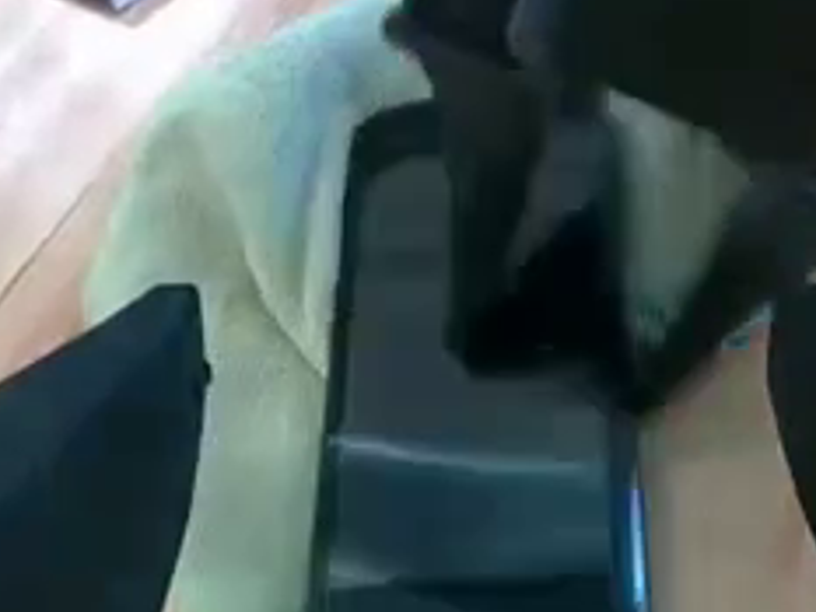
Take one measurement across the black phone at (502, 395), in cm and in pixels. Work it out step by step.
Real size ≈ 6.6 cm
Edges: (330, 395), (614, 395)
Size in pixels = 614 − 330 = 284 px
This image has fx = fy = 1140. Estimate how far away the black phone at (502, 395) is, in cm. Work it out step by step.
Distance = focal length × real size ÷ size in pixels = 1140 × 6.6 ÷ 284 = 26.5 cm
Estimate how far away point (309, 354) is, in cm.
29.1
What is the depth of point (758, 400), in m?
0.25
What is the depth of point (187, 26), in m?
0.46
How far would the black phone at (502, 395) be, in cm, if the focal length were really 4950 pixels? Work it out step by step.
Distance = focal length × real size ÷ size in pixels = 4950 × 6.6 ÷ 284 = 115.0 cm
